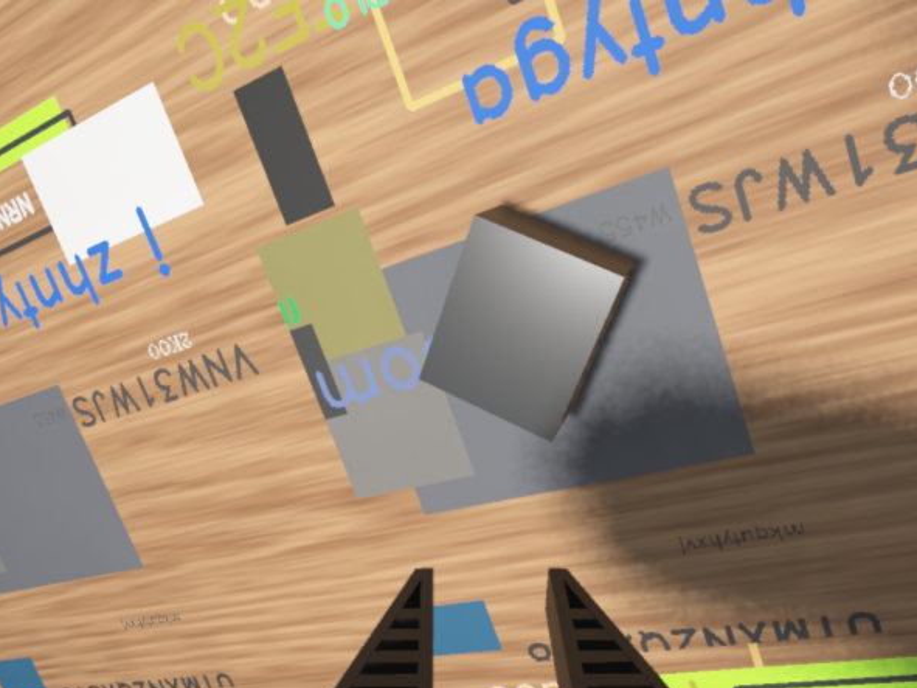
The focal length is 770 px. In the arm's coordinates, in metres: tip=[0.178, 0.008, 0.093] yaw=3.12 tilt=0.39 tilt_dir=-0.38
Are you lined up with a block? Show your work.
Block: at (523, 319)
Going straight down, the gripper lands at: (590, 406)
Offset right in the picture ≈ -0.016 m
Offset up in the picture ≈ 0.032 m
Picture right, in the arm's axes = (cos(yaw), sin(yaw)) = (cos(3.12), sin(3.12)) = (-1.000, 0.022)
Picture up, in the arm's axes = (-sin(yaw), cos(yaw)) = (-0.022, -1.000)
Move = offset right * picture right + offset up * picture up = -0.016 * (-1.000, 0.022) + 0.032 * (-0.022, -1.000) = (0.015, -0.032) m
New position = tip + move = (0.178, 0.008) + (0.015, -0.032) = (0.193, -0.024) m
Distance to move = sqrt(0.015^2 + (-0.032)^2) = 0.035 m
Lined up (within 0.02 m)? 0.035 >= 0.02, so no
